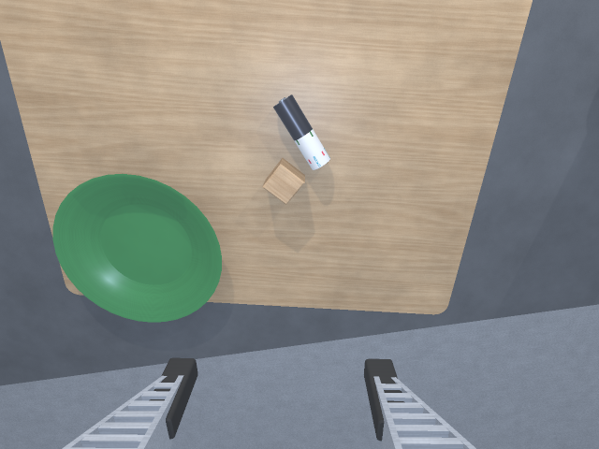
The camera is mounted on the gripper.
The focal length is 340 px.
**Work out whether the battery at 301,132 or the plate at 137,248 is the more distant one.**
The plate.

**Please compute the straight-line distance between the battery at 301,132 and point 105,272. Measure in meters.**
0.279 m.

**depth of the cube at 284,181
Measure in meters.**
0.323 m.

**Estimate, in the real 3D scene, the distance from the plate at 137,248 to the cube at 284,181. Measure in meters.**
0.192 m.

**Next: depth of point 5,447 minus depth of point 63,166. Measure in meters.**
1.665 m.

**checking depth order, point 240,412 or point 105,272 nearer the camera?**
Point 105,272.

